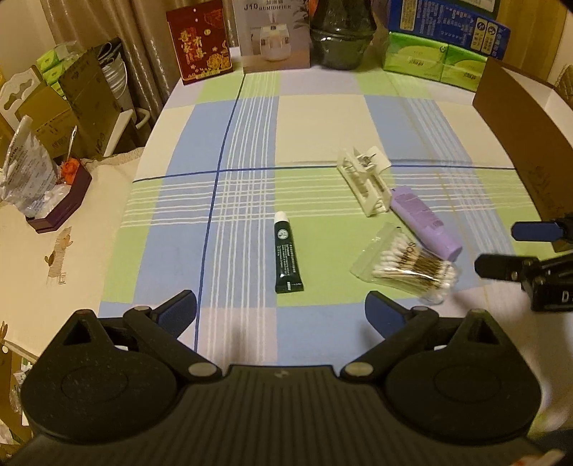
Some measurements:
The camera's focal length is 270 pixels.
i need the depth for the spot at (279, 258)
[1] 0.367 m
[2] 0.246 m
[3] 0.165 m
2
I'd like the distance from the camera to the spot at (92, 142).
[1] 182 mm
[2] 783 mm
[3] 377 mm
2
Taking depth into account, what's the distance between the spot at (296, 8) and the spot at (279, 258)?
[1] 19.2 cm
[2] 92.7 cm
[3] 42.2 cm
3
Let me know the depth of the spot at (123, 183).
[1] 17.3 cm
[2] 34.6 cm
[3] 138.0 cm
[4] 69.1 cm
4
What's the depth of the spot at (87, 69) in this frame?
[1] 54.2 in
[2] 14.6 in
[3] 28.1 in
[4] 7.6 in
3
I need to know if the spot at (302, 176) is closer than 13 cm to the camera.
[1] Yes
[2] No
2
